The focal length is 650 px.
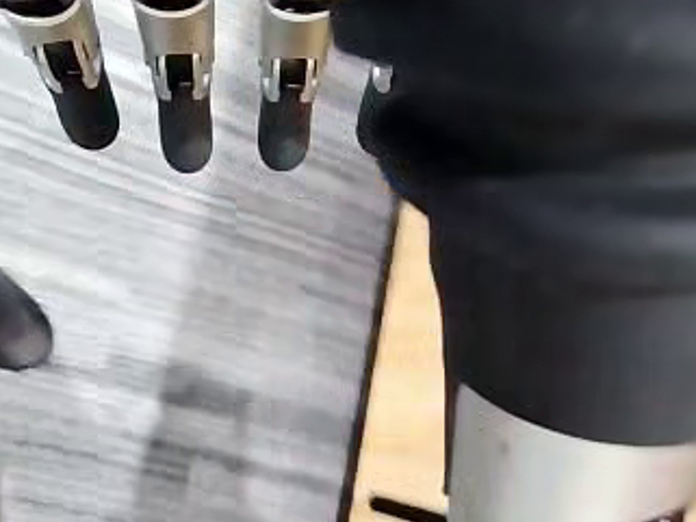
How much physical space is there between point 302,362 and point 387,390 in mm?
97

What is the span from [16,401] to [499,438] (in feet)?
1.87

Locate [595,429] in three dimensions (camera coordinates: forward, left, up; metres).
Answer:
(0.070, -0.025, -0.017)

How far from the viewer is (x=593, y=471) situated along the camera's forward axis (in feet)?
0.24

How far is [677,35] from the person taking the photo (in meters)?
0.05

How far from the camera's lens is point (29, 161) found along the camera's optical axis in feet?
1.94

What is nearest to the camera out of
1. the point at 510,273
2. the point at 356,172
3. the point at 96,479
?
the point at 510,273

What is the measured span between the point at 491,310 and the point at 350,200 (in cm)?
69.9

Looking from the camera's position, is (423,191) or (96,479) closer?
(423,191)

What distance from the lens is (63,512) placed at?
544 millimetres

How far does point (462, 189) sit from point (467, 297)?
0.044 feet

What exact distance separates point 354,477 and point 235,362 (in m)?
0.18

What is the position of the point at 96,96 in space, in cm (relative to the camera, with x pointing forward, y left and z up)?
(15.8, 6.2, 4.0)

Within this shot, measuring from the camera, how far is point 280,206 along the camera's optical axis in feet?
2.35

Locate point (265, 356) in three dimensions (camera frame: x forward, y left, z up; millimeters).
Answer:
(673, 86, -100)

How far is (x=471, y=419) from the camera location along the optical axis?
0.08 metres

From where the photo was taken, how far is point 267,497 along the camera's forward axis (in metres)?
0.65

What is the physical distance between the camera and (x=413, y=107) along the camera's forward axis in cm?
6.9

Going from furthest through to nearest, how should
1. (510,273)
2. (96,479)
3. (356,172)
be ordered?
(356,172) → (96,479) → (510,273)

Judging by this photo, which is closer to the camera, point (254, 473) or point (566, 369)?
point (566, 369)

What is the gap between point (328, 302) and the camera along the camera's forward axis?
72.4 centimetres

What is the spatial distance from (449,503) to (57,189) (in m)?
0.59

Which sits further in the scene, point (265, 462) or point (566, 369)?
point (265, 462)
